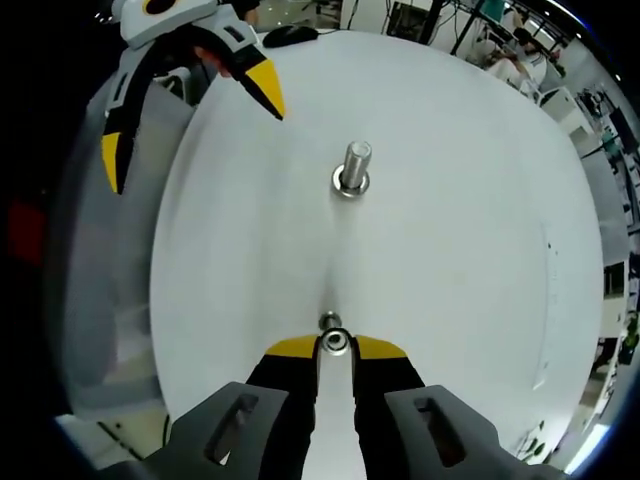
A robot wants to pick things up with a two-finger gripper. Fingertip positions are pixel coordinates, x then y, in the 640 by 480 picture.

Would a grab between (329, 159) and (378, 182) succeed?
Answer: Yes

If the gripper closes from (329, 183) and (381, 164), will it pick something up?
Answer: Yes

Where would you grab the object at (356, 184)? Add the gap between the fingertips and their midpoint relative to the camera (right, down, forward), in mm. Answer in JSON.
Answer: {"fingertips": [[330, 161], [377, 178]], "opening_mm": 43, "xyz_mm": [23, -65, 174]}

